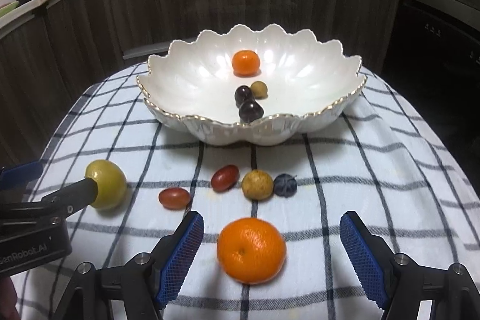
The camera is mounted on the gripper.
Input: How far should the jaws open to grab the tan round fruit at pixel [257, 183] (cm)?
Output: 2.7 centimetres
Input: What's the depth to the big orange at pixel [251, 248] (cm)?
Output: 12.7 centimetres
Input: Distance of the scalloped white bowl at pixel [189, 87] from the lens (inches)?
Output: 11.9 inches
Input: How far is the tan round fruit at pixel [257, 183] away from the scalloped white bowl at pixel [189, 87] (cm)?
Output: 20.4 centimetres
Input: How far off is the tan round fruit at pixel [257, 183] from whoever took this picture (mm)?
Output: 181 millimetres
